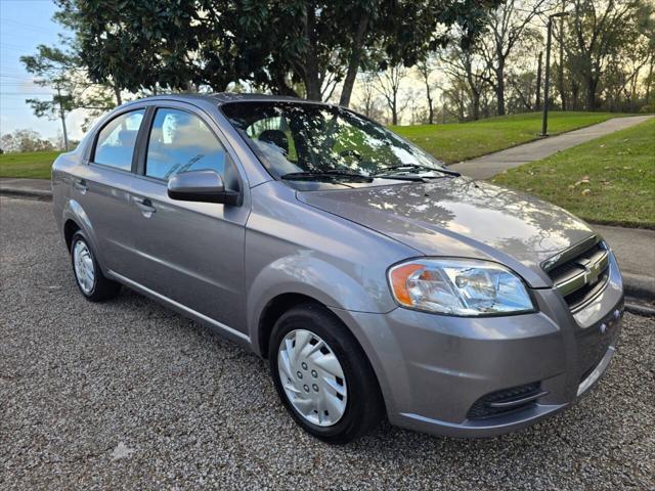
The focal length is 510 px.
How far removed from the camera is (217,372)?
3.07 meters

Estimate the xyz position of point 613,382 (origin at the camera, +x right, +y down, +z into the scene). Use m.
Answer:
(1.59, 0.76, 2.85)

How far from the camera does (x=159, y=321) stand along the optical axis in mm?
3871

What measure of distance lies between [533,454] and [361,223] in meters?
1.28

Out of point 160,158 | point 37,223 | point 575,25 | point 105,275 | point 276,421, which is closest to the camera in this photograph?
point 276,421

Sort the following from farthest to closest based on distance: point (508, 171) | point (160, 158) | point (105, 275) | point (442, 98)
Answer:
1. point (442, 98)
2. point (508, 171)
3. point (105, 275)
4. point (160, 158)

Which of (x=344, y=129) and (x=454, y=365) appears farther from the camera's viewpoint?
(x=344, y=129)

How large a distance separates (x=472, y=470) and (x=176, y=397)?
61.7 inches

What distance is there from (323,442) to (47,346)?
7.19 ft

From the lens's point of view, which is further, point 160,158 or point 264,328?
point 160,158

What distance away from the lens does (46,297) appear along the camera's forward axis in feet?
14.7

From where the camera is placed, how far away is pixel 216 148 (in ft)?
9.55

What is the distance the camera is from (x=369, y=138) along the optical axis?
3.50 metres

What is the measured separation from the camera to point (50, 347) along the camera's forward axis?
3471 mm

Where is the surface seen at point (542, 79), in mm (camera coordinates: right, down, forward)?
(20750, -16019, 49594)

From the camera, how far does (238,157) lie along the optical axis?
9.04ft

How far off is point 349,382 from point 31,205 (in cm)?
994

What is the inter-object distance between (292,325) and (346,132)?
5.02 feet

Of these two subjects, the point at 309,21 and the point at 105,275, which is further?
the point at 309,21

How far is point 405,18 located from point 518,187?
9.93 ft

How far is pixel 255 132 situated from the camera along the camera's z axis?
2.93 m

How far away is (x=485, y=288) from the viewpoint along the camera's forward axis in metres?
1.98

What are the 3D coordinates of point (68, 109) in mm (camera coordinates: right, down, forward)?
(-13345, -6975, 26484)
